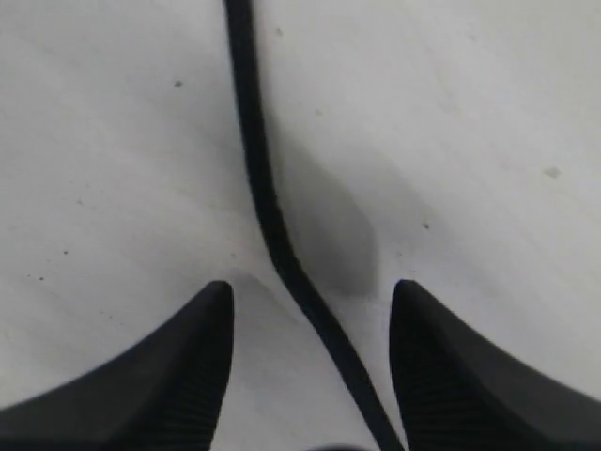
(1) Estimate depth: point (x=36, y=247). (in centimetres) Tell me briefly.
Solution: Point (x=36, y=247) appears at a camera distance of 12.9 centimetres.
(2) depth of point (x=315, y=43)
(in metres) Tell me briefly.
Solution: The camera is separated from point (x=315, y=43) by 0.122 metres.
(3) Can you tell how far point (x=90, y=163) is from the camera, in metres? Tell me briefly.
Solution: From the viewpoint of this photo, point (x=90, y=163) is 0.125 metres away.
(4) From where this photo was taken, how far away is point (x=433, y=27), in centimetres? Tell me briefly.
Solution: Point (x=433, y=27) has a depth from the camera of 12.3 centimetres.
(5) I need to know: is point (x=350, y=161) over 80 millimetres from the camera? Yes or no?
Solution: yes
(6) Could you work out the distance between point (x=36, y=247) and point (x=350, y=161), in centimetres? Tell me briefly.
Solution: Taking depth into account, point (x=36, y=247) and point (x=350, y=161) are 9.0 centimetres apart.
